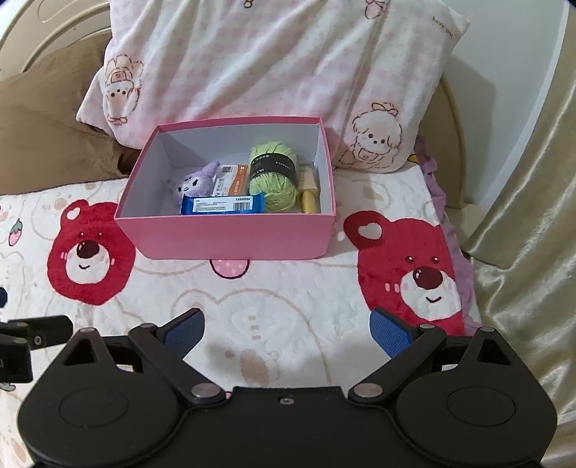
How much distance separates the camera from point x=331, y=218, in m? about 0.314 meters
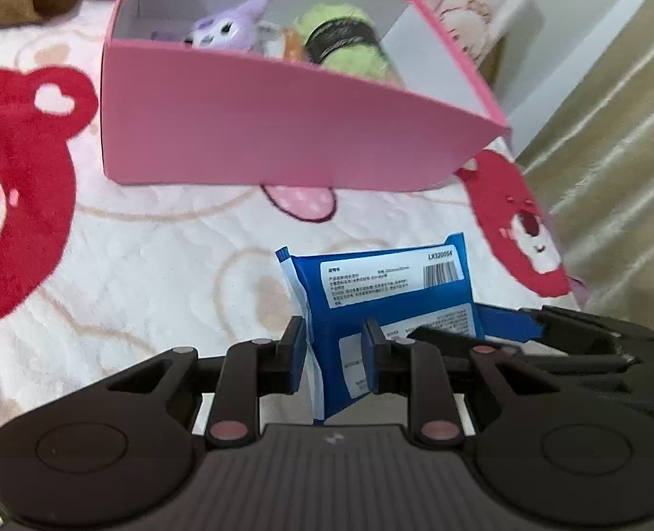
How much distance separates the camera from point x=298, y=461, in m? about 0.055 meters
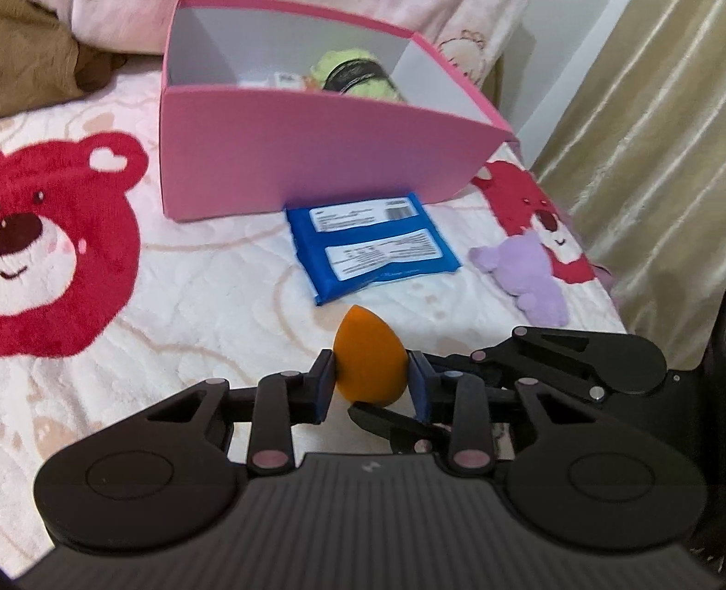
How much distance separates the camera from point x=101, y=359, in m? about 0.156 meters
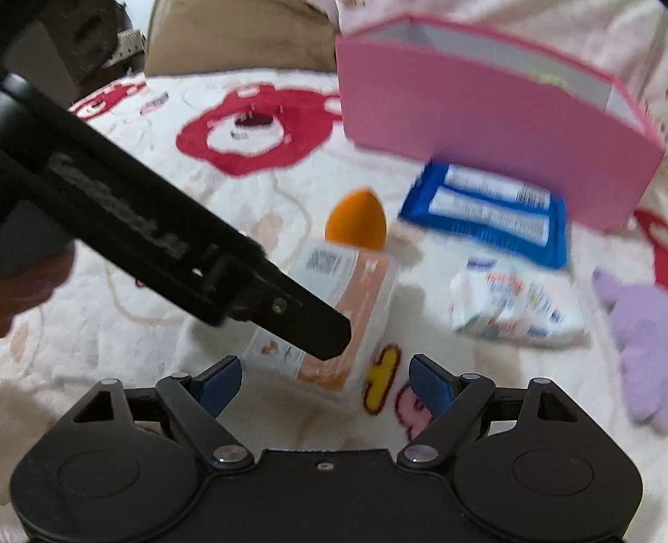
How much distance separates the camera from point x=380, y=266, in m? about 0.172 meters
